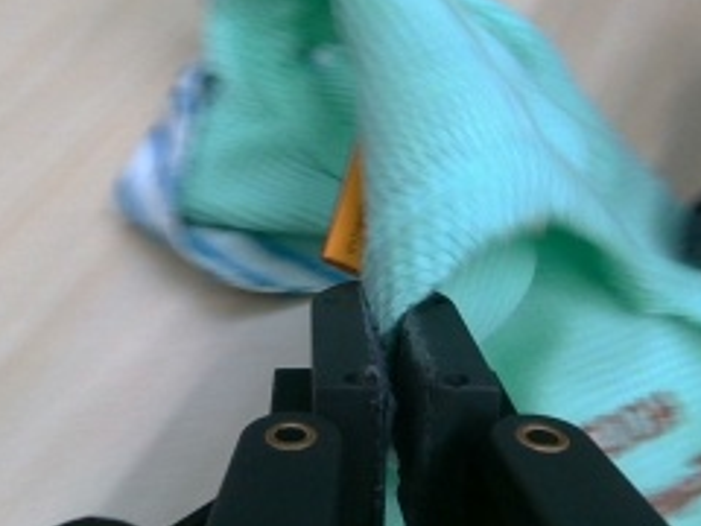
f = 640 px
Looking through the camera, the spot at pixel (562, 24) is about 9 inches away.
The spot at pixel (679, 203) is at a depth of 7 inches.
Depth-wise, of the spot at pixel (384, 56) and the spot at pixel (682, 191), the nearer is the spot at pixel (384, 56).
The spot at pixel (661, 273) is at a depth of 6 inches.
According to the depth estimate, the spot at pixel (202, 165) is 7 inches from the camera.
